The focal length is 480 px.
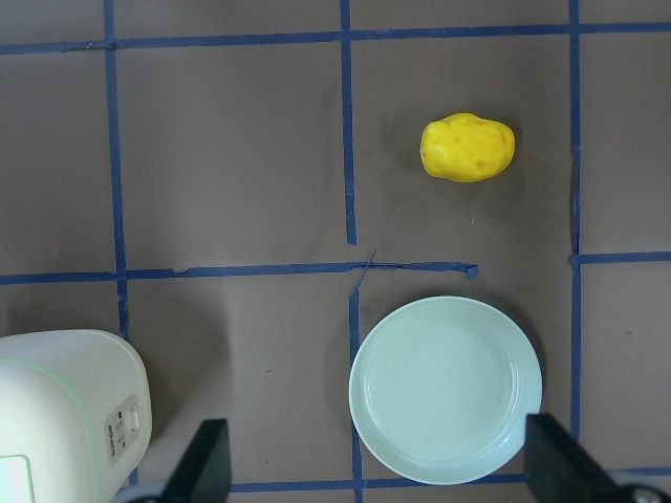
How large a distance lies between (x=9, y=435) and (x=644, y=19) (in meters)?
0.68

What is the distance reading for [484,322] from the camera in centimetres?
50.7

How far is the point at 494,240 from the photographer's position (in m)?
0.52

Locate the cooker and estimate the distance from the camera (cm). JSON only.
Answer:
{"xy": [63, 409], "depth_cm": 35.7}

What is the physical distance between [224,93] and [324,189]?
0.14 meters

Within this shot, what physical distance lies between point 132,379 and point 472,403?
13.76 inches

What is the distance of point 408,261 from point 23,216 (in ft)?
1.35

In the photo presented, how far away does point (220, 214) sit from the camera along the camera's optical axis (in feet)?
1.68

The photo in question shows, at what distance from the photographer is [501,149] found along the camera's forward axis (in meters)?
0.46

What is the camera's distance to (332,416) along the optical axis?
52.9 centimetres

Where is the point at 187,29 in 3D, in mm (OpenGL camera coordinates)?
(-160, 226, -499)

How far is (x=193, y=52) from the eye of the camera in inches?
19.71

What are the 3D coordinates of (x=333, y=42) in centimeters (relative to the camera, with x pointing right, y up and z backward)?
(-0.8, 21.3, -50.1)

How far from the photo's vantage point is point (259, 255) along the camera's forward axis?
51.6cm

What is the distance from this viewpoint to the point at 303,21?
1.639 ft
